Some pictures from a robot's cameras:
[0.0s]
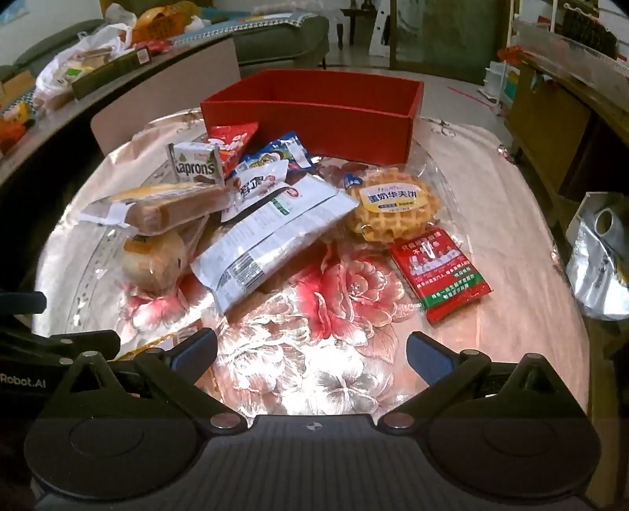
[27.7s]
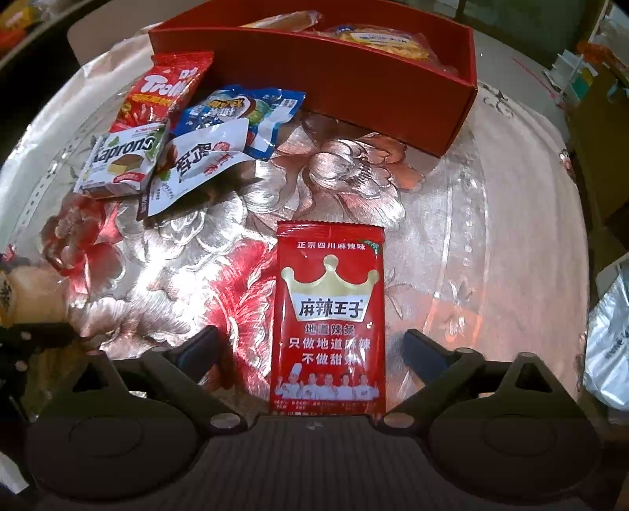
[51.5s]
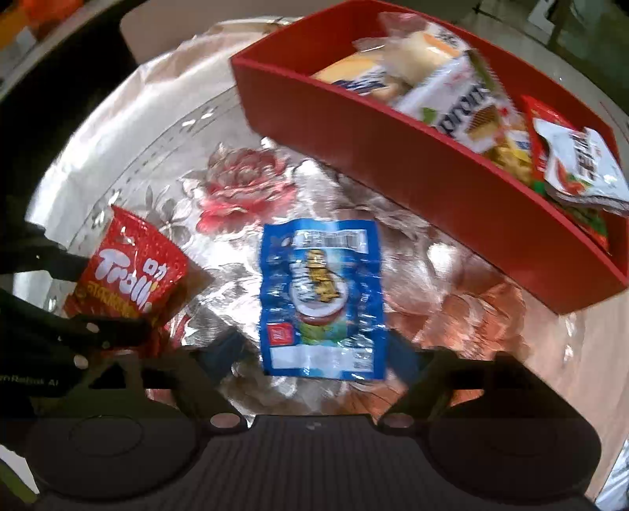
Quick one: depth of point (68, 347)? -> about 8.9cm
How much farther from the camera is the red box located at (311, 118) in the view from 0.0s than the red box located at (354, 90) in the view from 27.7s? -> 12.6cm
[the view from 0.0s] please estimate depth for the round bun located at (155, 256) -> about 21.4cm
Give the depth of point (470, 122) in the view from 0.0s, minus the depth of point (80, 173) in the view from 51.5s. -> 78.6cm
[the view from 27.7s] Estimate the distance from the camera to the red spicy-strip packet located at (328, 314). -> about 14.5cm
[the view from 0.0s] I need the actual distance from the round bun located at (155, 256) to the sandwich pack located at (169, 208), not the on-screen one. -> about 4.0cm
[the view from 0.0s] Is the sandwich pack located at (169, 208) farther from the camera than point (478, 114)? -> nope
